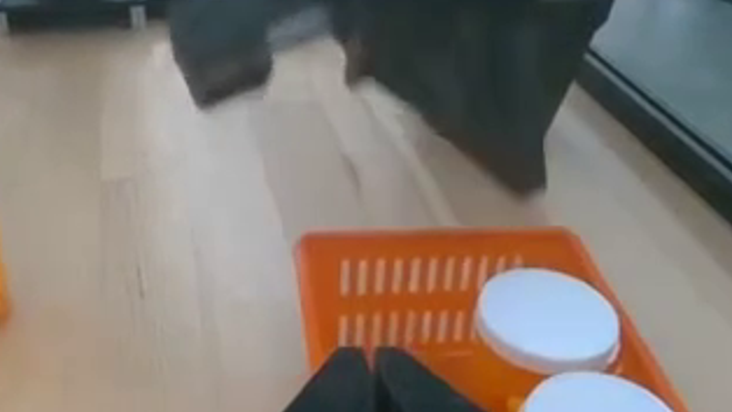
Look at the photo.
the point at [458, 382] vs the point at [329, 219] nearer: the point at [458, 382]
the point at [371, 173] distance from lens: 44.4 centimeters
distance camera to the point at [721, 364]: 33.3 centimeters
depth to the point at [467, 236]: 31.2 centimeters
